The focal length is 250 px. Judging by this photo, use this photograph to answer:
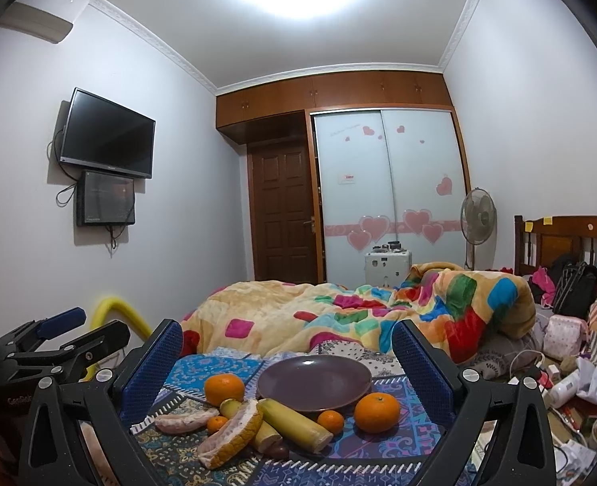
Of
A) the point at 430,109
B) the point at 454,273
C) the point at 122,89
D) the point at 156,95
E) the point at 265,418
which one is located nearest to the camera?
the point at 265,418

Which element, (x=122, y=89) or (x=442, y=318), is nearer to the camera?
(x=442, y=318)

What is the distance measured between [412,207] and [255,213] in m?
1.864

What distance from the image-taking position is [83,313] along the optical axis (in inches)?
6.71

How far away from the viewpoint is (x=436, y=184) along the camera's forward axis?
2033mm

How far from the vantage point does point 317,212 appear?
89.72 inches

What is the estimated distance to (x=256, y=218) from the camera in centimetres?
306.9

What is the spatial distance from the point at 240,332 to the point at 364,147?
2.034 meters

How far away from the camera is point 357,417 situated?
0.838ft

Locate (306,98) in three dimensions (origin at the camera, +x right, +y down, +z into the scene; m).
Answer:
(0.098, -1.470, 2.223)

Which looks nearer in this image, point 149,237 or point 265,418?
point 265,418

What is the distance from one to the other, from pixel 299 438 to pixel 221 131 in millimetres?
2908

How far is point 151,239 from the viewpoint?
4.941ft

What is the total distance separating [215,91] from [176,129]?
97.1 centimetres

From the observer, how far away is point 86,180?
90.2 centimetres

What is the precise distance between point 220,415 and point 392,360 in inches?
13.48

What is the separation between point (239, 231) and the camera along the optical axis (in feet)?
9.774

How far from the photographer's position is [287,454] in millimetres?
210

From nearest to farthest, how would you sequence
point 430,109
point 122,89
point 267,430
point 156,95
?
point 267,430 < point 122,89 < point 156,95 < point 430,109

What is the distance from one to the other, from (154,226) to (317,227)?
140.1cm

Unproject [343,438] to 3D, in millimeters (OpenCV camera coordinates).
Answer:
(62, 250, 244)

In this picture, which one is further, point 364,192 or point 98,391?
point 364,192

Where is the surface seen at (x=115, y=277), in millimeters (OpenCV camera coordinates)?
(-1076, 190, 1160)
